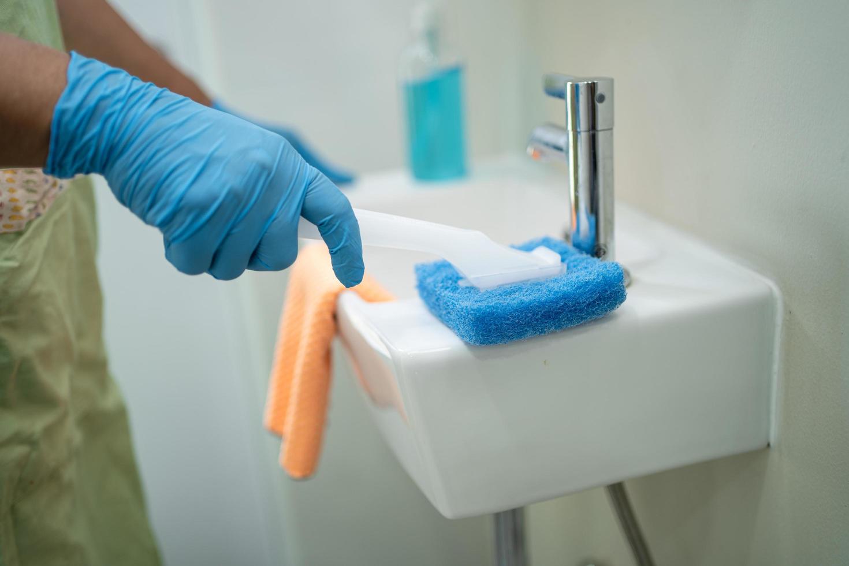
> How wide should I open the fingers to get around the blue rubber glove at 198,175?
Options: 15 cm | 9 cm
9 cm
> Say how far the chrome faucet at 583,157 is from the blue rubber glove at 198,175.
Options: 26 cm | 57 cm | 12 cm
26 cm
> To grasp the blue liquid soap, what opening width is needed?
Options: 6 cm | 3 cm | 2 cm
6 cm
